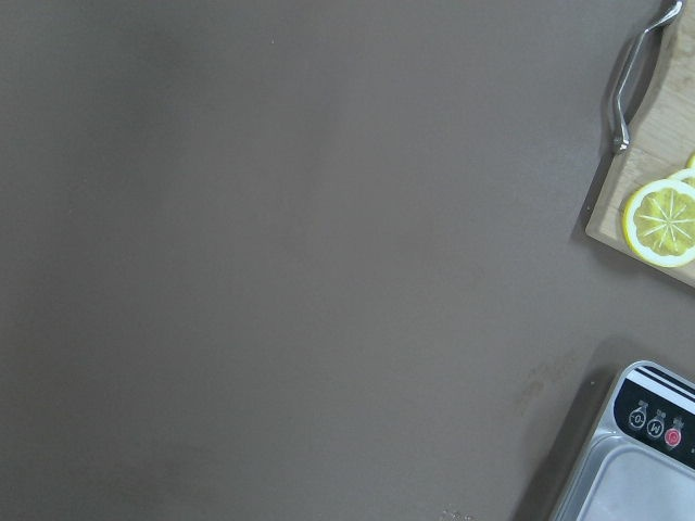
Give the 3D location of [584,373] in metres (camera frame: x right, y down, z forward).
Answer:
(0.164, 0.076, 0.349)

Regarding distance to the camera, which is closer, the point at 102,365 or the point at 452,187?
the point at 102,365

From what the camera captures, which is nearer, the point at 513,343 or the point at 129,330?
the point at 129,330

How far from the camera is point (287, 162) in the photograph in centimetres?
32.5

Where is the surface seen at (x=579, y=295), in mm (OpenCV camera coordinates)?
(160, 22, 349)

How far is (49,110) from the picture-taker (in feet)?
1.006

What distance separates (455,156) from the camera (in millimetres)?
339

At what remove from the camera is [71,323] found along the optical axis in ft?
1.006

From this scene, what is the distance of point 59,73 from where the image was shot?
30.8 centimetres

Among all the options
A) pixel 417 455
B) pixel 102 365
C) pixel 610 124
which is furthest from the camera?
pixel 610 124

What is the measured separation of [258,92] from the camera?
32.3cm

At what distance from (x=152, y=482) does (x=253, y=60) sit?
0.893ft

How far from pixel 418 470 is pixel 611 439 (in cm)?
12.5

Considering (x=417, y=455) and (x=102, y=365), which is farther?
(x=417, y=455)

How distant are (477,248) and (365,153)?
9.8 cm

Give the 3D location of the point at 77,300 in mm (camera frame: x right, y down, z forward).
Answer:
(-165, 22, 307)

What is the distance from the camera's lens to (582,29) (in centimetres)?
35.2

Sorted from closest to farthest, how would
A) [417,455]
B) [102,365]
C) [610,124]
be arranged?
[102,365], [417,455], [610,124]

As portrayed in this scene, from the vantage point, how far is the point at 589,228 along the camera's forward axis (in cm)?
34.5

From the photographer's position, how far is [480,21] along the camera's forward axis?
1.124ft

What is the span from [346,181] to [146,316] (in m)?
0.152

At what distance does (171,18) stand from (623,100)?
0.309 m

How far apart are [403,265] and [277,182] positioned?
0.321 feet
